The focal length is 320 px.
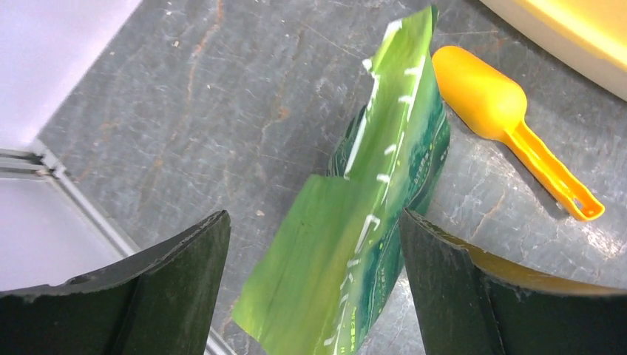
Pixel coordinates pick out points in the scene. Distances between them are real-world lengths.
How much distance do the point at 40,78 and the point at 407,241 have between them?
53.0 centimetres

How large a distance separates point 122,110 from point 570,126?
0.551 m

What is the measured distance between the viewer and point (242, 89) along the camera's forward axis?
16.05 inches

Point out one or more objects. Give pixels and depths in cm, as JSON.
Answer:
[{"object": "scoop", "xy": [503, 126], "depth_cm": 32.4}]

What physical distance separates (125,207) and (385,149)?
0.393m

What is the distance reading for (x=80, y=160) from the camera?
1.462 feet

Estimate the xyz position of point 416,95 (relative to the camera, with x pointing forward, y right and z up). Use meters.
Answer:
(0.191, 0.059, 0.050)

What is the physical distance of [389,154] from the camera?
0.579ft

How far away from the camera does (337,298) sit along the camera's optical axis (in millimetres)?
170

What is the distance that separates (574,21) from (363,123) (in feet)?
0.730

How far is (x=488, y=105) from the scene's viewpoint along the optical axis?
1.049ft

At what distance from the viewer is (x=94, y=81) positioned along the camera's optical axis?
448 millimetres

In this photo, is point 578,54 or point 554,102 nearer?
point 578,54

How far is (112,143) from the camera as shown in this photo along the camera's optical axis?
43.8cm

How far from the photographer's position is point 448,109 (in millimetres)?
362

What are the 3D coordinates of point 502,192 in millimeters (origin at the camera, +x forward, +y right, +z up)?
(347, 201, -16)

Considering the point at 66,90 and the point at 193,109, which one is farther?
the point at 66,90

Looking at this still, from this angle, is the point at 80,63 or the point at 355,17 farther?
the point at 80,63
